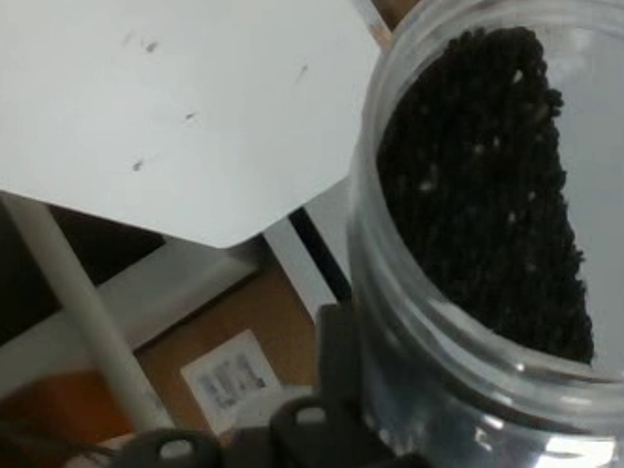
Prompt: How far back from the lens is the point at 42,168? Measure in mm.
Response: Roughly 552mm.

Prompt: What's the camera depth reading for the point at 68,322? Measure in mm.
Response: Roughly 1282mm.

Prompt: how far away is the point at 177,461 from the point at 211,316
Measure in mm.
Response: Roughly 1292mm.

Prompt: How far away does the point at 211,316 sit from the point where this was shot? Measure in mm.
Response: Roughly 1421mm.

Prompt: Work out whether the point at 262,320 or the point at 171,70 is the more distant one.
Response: The point at 262,320.

